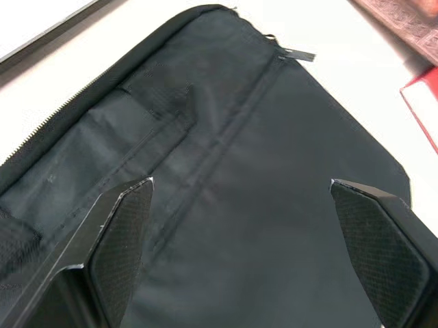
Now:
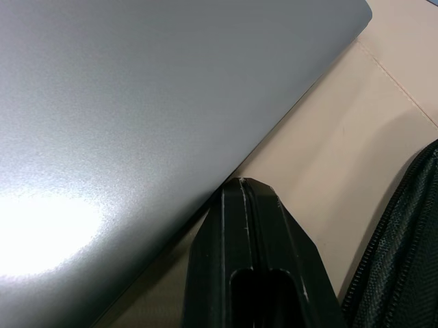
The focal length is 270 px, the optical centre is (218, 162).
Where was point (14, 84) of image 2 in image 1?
out of view
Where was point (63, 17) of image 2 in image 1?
out of view
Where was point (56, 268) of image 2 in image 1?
out of view
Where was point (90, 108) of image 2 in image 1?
out of view
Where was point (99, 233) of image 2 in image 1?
out of view
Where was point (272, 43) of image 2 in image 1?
out of view
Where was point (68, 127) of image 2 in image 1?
out of view
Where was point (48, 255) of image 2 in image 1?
out of view
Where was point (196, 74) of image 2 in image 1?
out of view
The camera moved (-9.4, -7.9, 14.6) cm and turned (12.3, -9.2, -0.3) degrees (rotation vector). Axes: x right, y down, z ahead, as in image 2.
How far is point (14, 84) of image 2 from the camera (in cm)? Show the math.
Same point in image 1: out of view, so can't triangulate
Depth ~ 7.0 cm
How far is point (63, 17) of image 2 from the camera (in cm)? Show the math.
Same point in image 1: out of view, so can't triangulate
Depth ~ 7.9 cm
